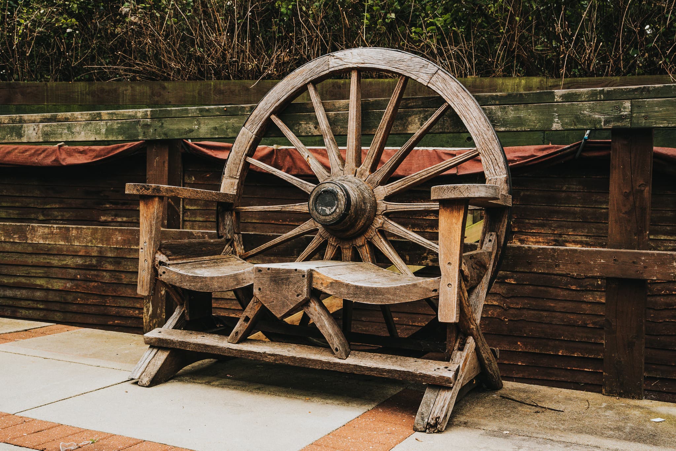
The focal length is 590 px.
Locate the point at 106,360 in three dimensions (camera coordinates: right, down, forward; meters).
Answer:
(-1.34, 0.78, 3.41)

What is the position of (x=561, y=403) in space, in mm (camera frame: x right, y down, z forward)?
(1059, 847, 2795)

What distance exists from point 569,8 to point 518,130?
2161 mm

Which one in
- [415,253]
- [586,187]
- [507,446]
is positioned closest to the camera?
[507,446]

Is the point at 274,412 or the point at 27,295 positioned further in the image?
the point at 27,295

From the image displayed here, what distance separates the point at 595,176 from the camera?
403 centimetres

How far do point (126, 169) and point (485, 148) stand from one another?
3.34 metres

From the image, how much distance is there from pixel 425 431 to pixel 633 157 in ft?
5.48

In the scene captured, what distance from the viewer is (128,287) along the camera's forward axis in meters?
5.14

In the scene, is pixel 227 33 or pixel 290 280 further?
pixel 227 33

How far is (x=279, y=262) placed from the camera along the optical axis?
13.5 feet

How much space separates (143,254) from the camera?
9.57ft

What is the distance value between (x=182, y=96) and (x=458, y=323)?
3.48m

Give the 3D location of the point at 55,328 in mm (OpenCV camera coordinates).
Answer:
(-2072, 756, 4324)

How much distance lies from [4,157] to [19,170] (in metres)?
0.21

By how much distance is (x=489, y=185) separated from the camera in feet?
7.57

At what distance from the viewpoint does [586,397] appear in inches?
115

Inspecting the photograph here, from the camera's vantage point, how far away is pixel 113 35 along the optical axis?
571 centimetres

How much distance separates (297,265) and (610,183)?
5.17ft

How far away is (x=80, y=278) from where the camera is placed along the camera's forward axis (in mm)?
5258

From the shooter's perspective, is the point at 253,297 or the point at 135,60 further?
the point at 135,60

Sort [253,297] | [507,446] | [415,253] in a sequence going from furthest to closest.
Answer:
[415,253]
[253,297]
[507,446]

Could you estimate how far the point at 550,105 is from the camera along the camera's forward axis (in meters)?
3.00
